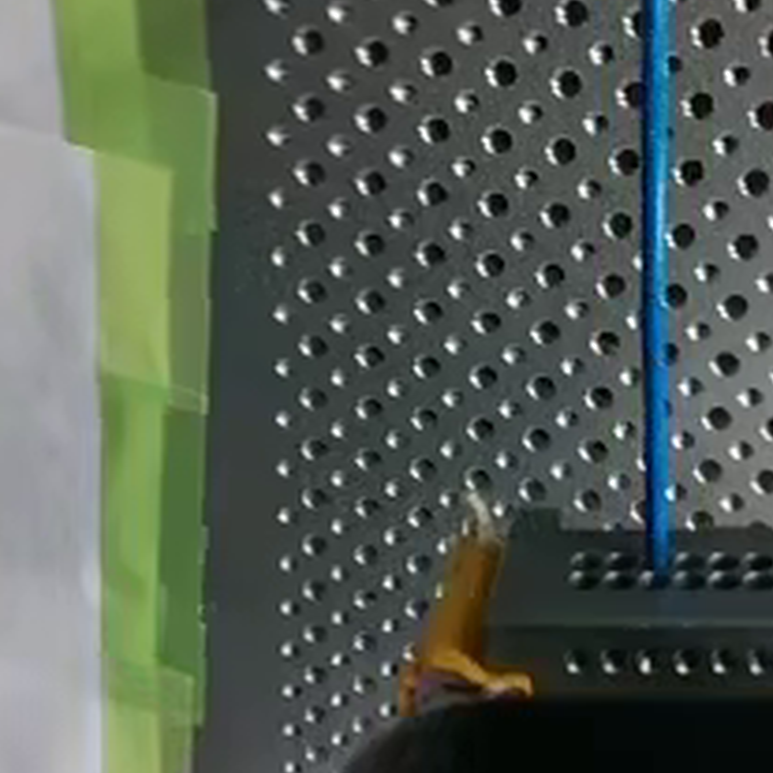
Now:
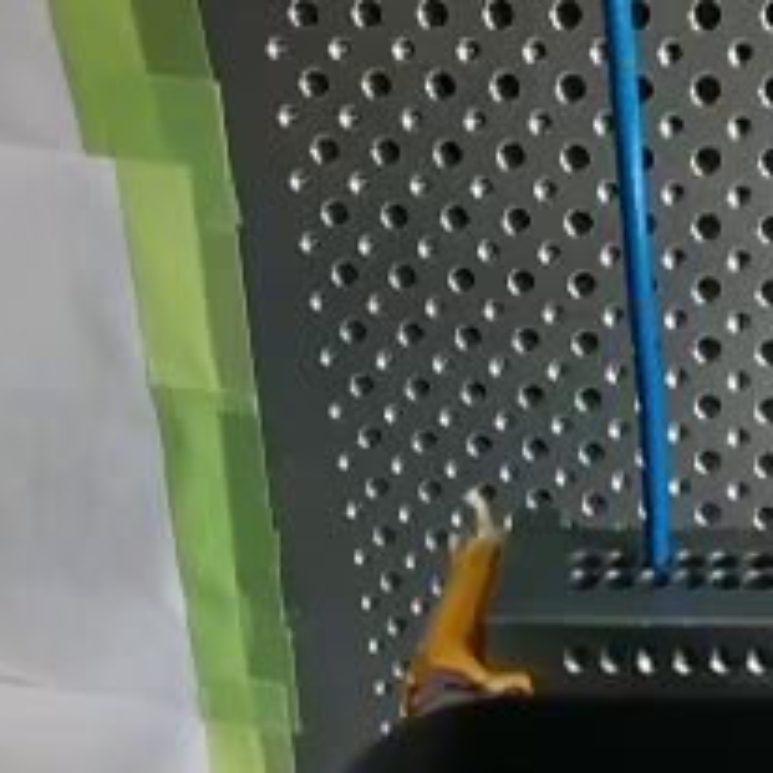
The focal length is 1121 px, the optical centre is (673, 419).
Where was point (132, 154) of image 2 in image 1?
[115, 149]
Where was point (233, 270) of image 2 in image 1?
[200, 273]
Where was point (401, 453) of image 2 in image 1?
[343, 468]
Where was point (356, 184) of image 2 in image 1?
[337, 209]
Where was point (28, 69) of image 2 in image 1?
[18, 51]
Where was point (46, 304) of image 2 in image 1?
[1, 279]
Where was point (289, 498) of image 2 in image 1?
[224, 497]
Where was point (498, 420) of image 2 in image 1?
[444, 447]
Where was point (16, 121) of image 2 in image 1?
out of view
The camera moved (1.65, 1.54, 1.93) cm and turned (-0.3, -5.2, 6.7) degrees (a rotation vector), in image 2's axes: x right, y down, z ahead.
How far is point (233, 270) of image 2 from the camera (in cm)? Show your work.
In image 1: (200, 273)
Lens distortion: small
Corrected for the turn = (200, 273) rotated by (0.3, 5.2, -6.7) degrees = (302, 321)
Disparity in x = 302 - 233 = 69 px
Pixels from centre = 302 - 673 = -371 px
Depth = (focal length * move right - pixels from centre * move ahead) / disparity = (1121 * 1.65 - (-371) * 1.93) / 69 = (1849.65 - (-716.03)) / 69 = 2565.68 / 69 = 37.2 cm
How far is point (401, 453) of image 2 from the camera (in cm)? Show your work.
In image 1: (343, 468)
Lens distortion: small
Corrected for the turn = (343, 468) rotated by (0.3, 5.2, -6.7) degrees = (458, 493)
Disparity in x = 458 - 401 = 57 px
Pixels from centre = 458 - 673 = -215 px
Depth = (focal length * move right - pixels from centre * move ahead) / disparity = (1121 * 1.65 - (-215) * 1.93) / 57 = (1849.65 - (-414.95)) / 57 = 2264.6 / 57 = 39.7 cm
